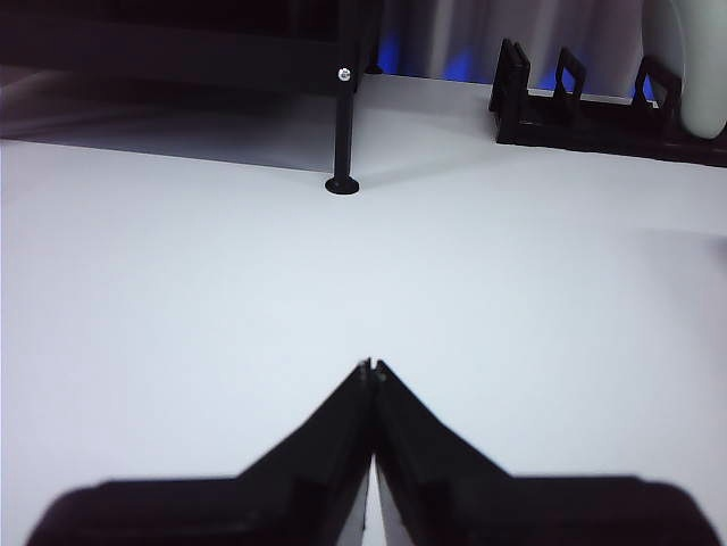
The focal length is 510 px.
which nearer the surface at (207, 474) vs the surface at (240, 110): The surface at (207, 474).
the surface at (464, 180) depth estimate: 46.5 centimetres.
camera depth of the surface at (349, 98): 37.8 centimetres.
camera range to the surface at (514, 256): 36.9 centimetres.
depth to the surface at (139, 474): 21.4 centimetres.
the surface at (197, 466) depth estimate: 21.8 centimetres.
